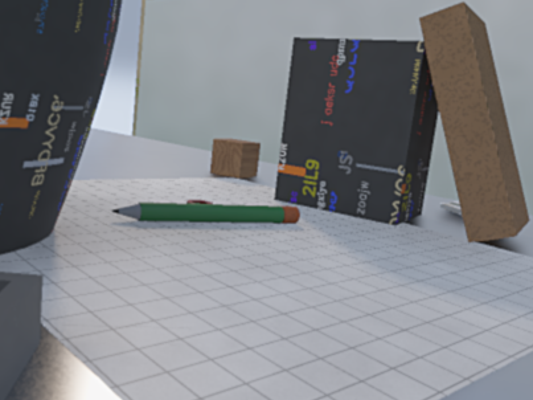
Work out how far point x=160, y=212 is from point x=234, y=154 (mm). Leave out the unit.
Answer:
230
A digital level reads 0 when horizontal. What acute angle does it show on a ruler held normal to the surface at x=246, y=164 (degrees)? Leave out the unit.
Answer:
1
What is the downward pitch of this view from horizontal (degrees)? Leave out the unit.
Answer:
10
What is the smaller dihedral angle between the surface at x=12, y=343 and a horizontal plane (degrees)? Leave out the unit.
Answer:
90
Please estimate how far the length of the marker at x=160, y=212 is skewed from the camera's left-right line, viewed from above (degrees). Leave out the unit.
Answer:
25
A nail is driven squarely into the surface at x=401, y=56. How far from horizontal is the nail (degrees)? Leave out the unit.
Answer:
0
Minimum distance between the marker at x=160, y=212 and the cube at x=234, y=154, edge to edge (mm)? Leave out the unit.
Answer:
179
